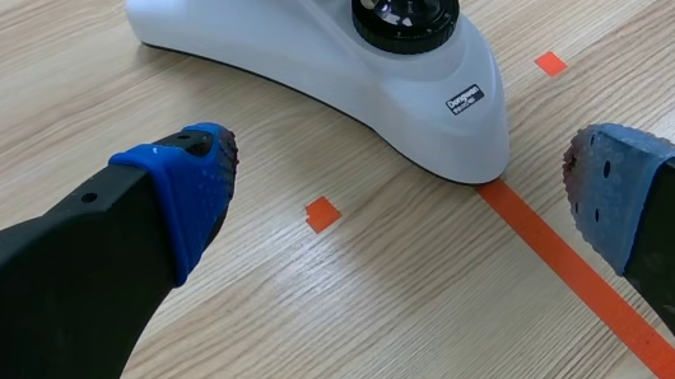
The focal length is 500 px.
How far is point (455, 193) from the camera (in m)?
0.328
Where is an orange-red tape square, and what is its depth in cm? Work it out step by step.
Position in the image: (321, 214)
Endpoints: (307, 223), (333, 205)
Apparent size = sqrt((333 - 307)**2 + (223 - 205)**2) = 32 px
Actual size ~ 2.0 cm
Depth = focal length * actual size / apparent size = 500 * 2.0 / 32 = 31.2 cm
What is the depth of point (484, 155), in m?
0.307
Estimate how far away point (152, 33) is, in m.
0.367
